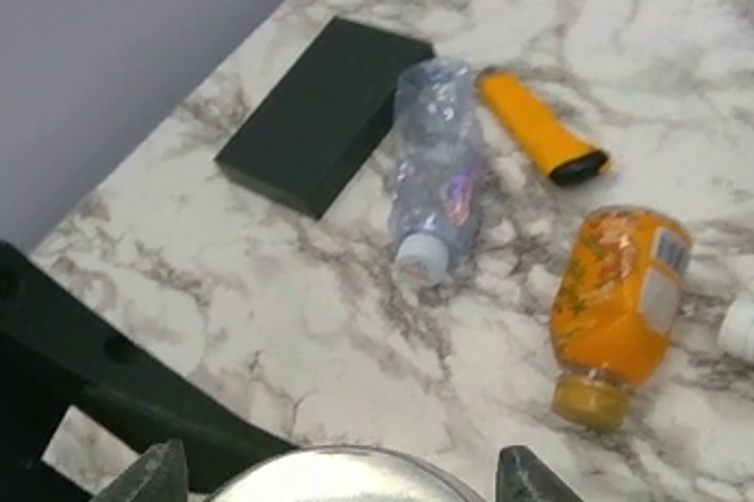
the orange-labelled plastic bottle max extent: 12.0 centimetres
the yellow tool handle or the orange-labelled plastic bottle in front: the orange-labelled plastic bottle
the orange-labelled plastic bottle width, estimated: 6.4 centimetres
